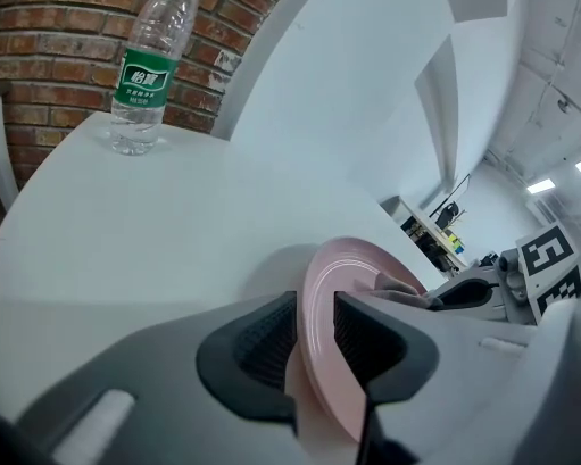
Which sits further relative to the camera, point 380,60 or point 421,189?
point 421,189

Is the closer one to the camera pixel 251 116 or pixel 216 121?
pixel 251 116

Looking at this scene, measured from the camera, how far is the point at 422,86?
552mm

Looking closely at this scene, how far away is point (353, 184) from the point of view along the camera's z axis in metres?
0.595

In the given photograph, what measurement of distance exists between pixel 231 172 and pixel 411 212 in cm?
151.0

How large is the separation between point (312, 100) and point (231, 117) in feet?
0.603

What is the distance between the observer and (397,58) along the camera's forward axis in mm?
260

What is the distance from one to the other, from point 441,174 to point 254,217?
116.62 inches

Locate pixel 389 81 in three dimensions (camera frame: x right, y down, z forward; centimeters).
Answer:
(26.5, -41.6, 31.6)

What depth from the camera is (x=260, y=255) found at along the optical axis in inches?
7.04

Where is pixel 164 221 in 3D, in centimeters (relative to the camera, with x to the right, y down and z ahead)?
(-11.7, -0.8, 14.3)

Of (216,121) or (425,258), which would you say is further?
(425,258)

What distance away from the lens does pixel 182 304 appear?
0.112 m

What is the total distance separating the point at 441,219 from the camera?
1710mm

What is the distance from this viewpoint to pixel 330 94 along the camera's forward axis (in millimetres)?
312

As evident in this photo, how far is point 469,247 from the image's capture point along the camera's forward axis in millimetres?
2613

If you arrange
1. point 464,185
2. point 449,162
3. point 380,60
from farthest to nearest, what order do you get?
point 464,185 → point 449,162 → point 380,60

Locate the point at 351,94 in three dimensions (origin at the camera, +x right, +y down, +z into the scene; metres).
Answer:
(0.146, -0.341, 0.327)

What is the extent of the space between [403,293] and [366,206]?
363 millimetres

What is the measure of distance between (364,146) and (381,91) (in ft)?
0.604

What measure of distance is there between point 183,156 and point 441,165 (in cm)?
263.3

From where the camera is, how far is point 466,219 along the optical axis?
2.607 meters

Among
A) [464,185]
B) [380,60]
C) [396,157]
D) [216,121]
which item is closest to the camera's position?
[380,60]
